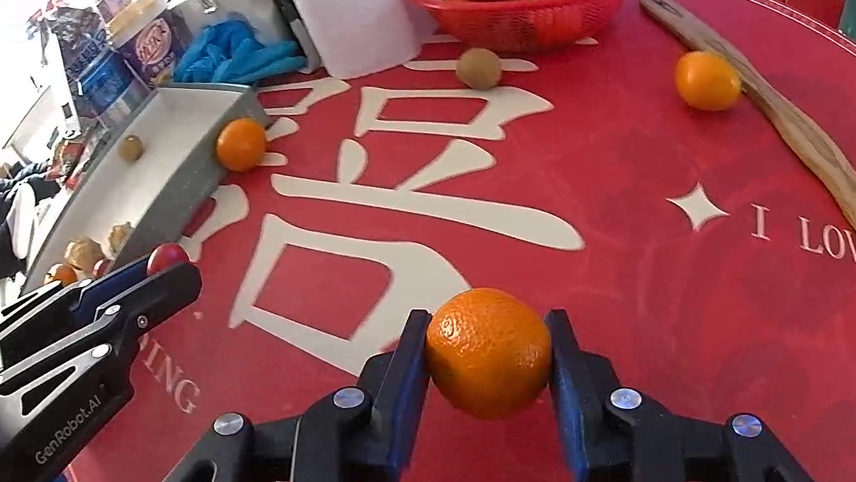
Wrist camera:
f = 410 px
Query: In a depth map where nearer surfaces are rendered brighter, which of the orange @ <488, 351> or the kiwi would appear brighter? Return JSON.
Result: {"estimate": "the orange"}
Query: Scrolling through this picture from its lower end, which of the kiwi or the orange @ <488, 351> do you come across first? Return JSON.
Result: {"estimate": "the orange"}
Query: Moving your eyes upward from the bottom of the picture, which do you hit first: the orange @ <488, 351> or the kiwi? Return JSON.
Result: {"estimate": "the orange"}
